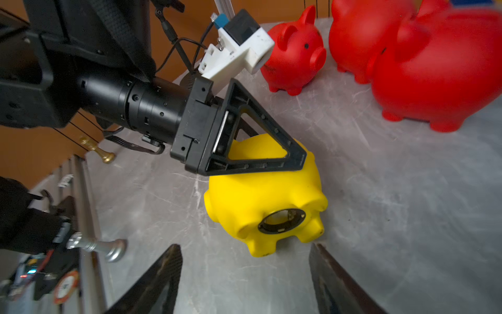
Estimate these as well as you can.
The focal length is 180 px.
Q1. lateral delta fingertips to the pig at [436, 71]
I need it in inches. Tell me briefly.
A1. Around 7.0 in to the right.

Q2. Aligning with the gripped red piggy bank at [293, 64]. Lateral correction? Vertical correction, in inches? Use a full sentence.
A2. The offset is 3.0 in to the right and 3.2 in up.

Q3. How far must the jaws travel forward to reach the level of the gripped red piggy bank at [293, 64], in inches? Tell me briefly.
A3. Close to 9.9 in.

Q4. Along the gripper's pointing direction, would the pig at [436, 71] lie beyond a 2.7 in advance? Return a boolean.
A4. True

